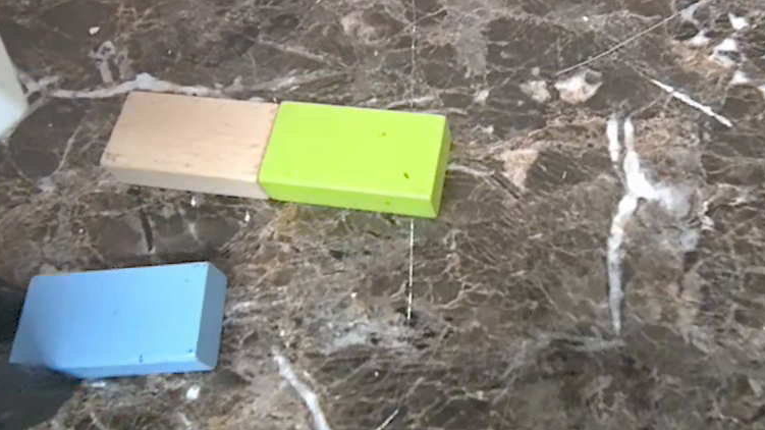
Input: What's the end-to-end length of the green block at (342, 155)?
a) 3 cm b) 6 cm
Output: b
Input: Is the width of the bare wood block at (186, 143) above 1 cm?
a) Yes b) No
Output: a
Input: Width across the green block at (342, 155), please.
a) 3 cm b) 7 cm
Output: a
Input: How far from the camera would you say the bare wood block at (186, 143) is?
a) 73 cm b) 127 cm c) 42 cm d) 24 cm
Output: d
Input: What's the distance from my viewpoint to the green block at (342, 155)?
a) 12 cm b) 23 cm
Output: b
